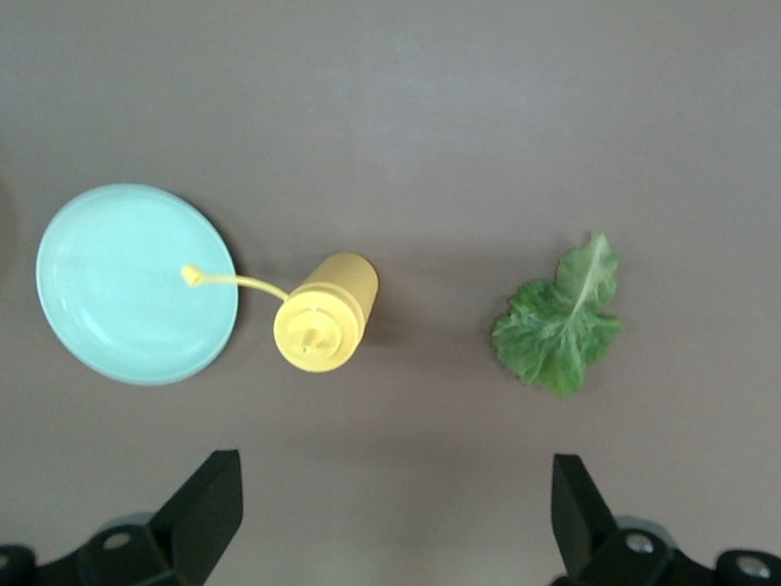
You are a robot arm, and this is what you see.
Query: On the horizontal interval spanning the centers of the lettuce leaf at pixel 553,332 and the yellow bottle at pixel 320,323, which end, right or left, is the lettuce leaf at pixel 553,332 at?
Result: Right.
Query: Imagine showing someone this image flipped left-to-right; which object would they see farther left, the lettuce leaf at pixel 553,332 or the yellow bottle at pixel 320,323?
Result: The lettuce leaf.
